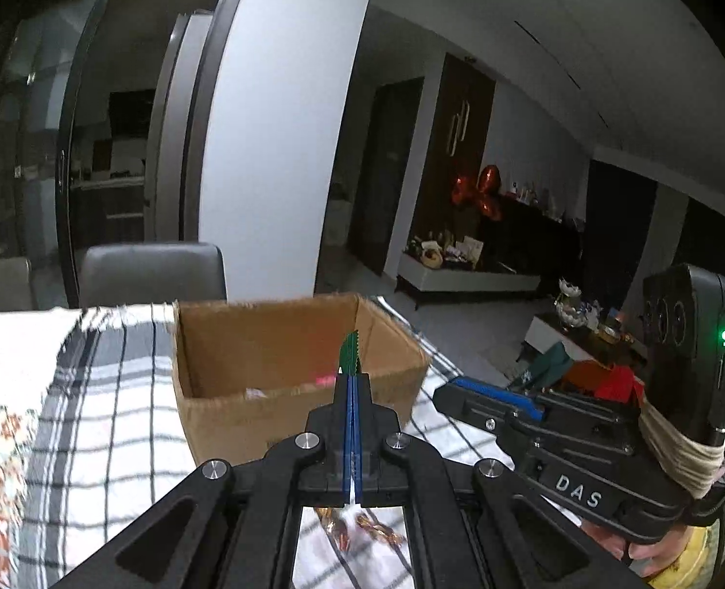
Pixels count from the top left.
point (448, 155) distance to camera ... 2.35 metres.
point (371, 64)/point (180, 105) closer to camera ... Point (180, 105).
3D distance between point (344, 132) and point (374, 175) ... 0.74 metres.
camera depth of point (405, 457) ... 0.07 metres.
